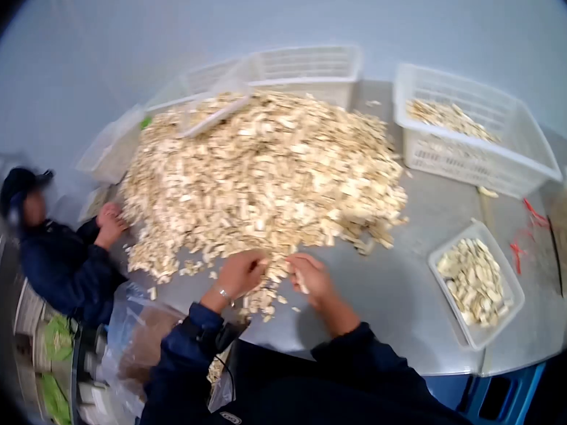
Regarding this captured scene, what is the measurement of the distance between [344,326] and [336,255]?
0.587ft

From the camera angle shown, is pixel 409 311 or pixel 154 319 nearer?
pixel 409 311

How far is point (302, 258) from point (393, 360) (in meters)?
0.27

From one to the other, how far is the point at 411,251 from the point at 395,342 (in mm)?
207

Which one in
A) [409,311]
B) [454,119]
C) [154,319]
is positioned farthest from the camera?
[154,319]

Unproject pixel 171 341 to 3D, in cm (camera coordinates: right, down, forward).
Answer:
(-21.5, 24.2, 32.9)

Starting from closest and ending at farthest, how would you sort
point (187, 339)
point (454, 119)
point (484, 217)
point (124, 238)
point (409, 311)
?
point (187, 339) < point (409, 311) < point (484, 217) < point (454, 119) < point (124, 238)

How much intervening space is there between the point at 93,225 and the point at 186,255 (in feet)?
2.27

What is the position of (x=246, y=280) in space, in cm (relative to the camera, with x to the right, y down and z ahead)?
(-7.2, 13.1, 41.3)

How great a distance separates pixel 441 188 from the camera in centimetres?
50.9

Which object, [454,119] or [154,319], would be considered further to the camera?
[154,319]

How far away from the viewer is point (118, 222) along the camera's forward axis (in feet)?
2.37

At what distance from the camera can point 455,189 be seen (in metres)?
0.50

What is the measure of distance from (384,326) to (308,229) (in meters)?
0.29

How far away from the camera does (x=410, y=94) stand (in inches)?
25.23

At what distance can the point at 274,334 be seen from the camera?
1.390 ft

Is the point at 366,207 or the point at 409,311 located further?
the point at 366,207

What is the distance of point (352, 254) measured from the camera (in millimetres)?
484

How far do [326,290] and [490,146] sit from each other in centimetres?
65.2

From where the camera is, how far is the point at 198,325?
0.34 m

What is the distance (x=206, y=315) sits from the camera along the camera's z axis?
1.129 ft

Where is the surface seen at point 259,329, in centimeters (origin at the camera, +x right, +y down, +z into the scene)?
(-5.6, 25.9, 44.3)

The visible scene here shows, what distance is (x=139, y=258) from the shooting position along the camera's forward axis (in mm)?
631
